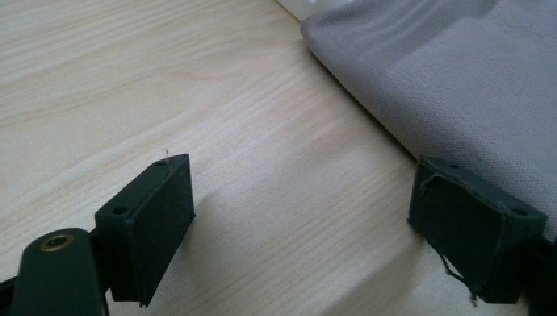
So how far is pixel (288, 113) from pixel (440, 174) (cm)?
approx. 6.5 centimeters
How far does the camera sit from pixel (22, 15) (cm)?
approx. 15.5 centimeters
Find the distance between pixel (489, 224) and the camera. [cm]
approx. 6.3 centimeters
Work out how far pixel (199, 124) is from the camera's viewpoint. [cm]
approx. 12.0 centimeters
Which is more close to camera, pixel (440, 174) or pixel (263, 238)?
pixel (440, 174)
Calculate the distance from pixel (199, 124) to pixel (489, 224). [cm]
approx. 10.3 centimeters
